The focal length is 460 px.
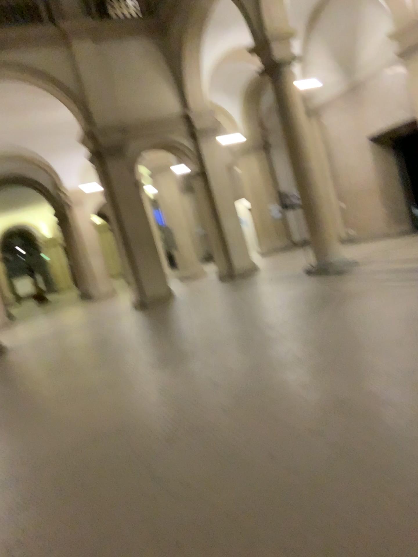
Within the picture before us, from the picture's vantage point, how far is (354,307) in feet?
16.3

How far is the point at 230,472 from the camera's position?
2523 millimetres

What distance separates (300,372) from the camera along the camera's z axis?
3.67 metres

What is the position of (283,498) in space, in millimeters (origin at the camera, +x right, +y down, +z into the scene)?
(354, 1065, 2189)

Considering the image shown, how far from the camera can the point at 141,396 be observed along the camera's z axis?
410cm

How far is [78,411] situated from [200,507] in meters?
2.17

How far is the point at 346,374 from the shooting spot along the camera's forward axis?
338cm

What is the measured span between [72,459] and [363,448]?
1.99 metres

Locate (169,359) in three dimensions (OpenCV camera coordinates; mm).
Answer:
(-407, 926, 4965)

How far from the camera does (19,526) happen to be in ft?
8.43

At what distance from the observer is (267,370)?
12.9ft

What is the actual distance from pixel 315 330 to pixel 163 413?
5.89 ft

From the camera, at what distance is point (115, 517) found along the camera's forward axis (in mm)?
2396

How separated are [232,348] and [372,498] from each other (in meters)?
2.83

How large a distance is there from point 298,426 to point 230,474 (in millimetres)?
553

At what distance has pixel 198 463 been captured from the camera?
107 inches

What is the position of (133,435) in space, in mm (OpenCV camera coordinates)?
(-544, 1179, 3363)
